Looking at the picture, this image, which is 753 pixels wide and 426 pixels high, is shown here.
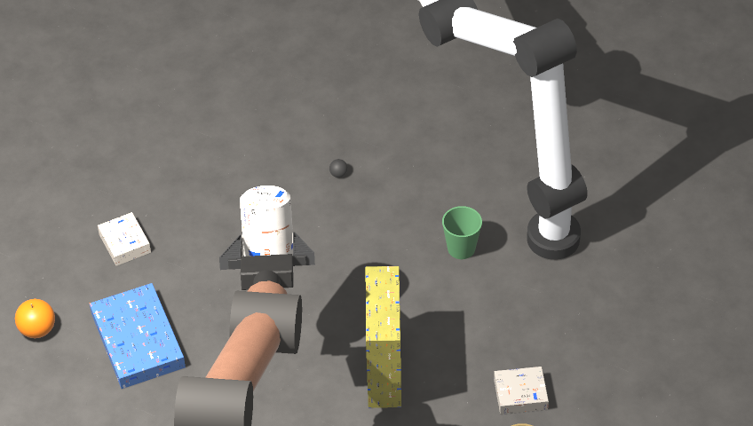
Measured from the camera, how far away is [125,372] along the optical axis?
3.601 m

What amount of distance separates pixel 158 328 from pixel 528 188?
72.3 centimetres

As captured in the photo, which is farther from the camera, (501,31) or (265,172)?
(265,172)

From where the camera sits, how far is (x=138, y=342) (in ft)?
11.951

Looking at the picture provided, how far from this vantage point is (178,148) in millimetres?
3986

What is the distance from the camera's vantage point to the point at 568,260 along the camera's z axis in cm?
378.9

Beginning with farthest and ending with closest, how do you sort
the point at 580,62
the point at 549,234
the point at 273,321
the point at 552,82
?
the point at 580,62, the point at 549,234, the point at 552,82, the point at 273,321

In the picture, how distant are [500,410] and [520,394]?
46 millimetres

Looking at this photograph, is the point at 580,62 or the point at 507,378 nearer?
the point at 507,378

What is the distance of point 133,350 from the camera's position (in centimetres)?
363.2

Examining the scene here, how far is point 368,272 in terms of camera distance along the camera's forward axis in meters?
3.522

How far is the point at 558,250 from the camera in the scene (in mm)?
3766

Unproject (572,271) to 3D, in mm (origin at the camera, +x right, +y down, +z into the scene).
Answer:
(365, 108, 3772)

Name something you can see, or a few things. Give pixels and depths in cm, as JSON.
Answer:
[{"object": "box", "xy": [520, 390], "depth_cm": 357.0}, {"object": "ball", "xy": [338, 168], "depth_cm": 390.3}]

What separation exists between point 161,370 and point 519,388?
0.640m

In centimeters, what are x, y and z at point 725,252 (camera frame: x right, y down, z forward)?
(65.5, 7.4, 379.4)

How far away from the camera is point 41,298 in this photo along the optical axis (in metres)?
3.753

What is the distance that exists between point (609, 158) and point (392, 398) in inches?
28.44
